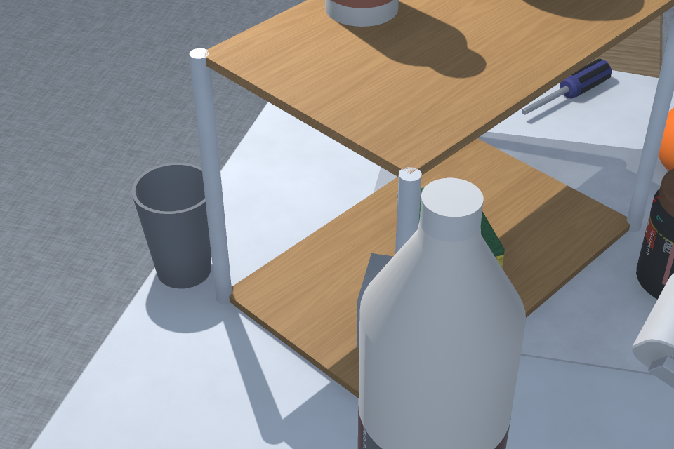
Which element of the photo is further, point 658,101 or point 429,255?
point 658,101

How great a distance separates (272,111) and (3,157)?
1.658 metres

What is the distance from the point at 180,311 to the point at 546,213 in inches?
13.45

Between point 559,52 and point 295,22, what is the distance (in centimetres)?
19.0

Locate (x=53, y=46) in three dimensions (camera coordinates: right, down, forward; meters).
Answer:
(-0.792, -0.497, 2.987)

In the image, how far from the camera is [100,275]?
2.281 metres

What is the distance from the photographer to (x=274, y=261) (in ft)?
3.043

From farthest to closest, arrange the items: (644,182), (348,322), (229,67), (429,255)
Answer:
(644,182) → (348,322) → (229,67) → (429,255)

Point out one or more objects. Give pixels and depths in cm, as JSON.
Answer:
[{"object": "screwdriver", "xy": [577, 83], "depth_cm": 111.6}]

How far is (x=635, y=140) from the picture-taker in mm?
1075

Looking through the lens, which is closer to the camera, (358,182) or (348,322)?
(348,322)

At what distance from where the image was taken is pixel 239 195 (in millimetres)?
1011

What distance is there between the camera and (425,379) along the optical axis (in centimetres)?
54.0

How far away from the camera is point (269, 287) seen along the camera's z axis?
903mm

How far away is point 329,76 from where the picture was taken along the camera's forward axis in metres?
0.724

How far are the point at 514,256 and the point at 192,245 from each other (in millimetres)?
279

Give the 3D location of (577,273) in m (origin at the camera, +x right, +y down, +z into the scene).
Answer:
(0.208, 0.042, 0.924)

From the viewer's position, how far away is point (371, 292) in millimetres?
564
